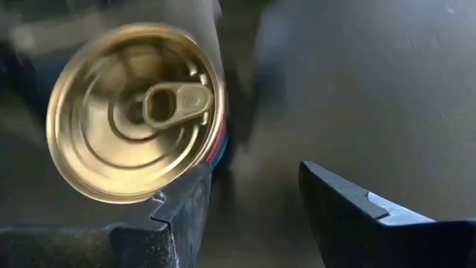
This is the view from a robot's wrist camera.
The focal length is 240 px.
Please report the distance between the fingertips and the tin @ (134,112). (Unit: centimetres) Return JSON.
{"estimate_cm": 7.6}
